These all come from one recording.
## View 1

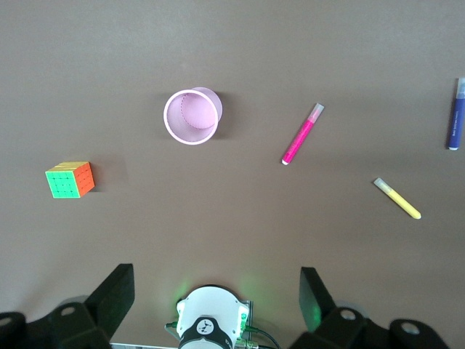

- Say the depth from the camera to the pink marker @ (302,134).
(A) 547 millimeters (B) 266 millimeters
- (A) 547 millimeters
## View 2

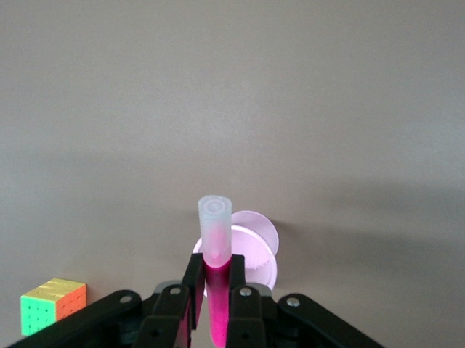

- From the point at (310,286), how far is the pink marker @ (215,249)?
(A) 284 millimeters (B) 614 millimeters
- (A) 284 millimeters
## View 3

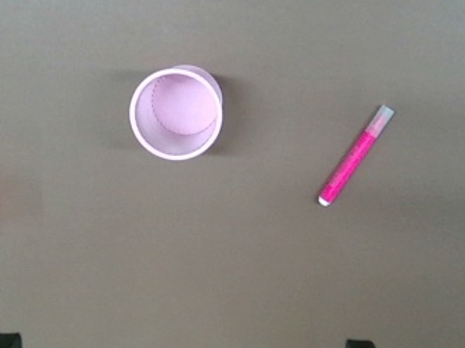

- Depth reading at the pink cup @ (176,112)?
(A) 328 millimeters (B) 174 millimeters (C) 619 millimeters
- (C) 619 millimeters
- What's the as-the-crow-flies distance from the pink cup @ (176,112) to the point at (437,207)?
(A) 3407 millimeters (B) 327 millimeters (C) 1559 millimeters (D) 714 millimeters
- (B) 327 millimeters
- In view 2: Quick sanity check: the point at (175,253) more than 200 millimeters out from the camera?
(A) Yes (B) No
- (A) Yes
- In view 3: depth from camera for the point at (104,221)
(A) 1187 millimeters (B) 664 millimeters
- (B) 664 millimeters
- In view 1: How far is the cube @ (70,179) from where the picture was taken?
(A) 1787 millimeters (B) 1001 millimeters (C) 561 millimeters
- (C) 561 millimeters
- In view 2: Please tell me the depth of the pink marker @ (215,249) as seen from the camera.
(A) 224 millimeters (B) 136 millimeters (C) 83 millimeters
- (B) 136 millimeters
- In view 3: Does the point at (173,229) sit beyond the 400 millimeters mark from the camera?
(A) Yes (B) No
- (A) Yes
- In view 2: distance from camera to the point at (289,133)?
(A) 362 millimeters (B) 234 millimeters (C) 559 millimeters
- (A) 362 millimeters
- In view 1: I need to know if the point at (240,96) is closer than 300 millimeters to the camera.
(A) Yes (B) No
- (B) No
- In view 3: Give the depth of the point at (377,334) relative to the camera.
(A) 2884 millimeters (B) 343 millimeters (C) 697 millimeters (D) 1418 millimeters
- (C) 697 millimeters
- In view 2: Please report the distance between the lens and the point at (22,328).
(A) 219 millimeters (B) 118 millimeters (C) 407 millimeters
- (C) 407 millimeters
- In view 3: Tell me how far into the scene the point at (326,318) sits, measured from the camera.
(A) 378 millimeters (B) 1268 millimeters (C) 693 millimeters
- (C) 693 millimeters
